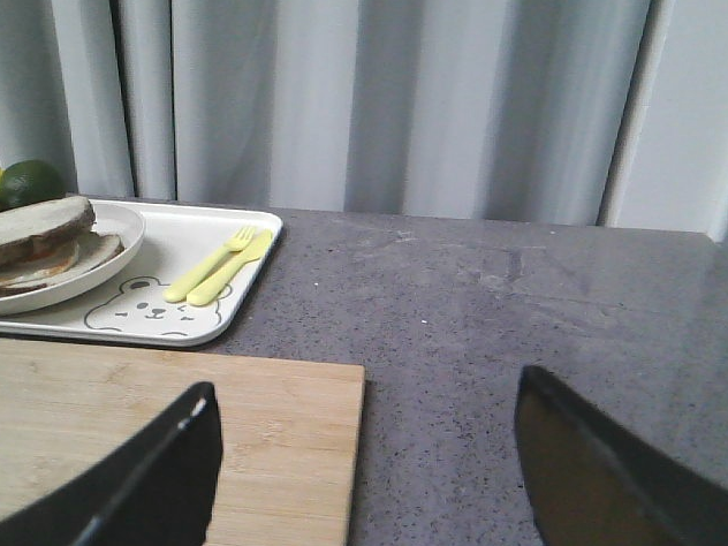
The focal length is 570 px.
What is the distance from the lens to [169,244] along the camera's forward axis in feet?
2.033

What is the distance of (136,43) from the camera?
664 millimetres

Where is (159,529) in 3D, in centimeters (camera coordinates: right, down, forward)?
(-2.9, 3.7, 8.3)

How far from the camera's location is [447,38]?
65.3 centimetres

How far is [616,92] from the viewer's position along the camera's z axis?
0.659 meters

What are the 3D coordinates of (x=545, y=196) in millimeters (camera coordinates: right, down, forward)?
(234, -99, 734)

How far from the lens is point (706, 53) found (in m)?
0.616

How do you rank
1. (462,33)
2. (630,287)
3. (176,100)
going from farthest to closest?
(176,100) > (462,33) > (630,287)

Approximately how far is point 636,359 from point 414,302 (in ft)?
0.633

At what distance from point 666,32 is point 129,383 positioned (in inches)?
24.72

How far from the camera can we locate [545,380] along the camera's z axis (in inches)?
4.20

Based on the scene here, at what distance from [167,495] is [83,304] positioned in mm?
476

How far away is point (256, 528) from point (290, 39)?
0.559 m

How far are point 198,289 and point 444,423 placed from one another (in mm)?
261

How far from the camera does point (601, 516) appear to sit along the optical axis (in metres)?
0.079

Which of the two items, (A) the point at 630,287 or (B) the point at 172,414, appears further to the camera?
(A) the point at 630,287

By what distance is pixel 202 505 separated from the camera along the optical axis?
0.326 ft

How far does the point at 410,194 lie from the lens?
749mm

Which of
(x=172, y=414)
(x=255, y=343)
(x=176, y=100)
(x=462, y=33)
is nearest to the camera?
(x=172, y=414)

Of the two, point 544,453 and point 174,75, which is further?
point 174,75

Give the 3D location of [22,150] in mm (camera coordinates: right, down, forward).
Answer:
(-443, -159, 737)

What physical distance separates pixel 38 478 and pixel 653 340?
0.470m

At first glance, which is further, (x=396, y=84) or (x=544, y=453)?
(x=396, y=84)
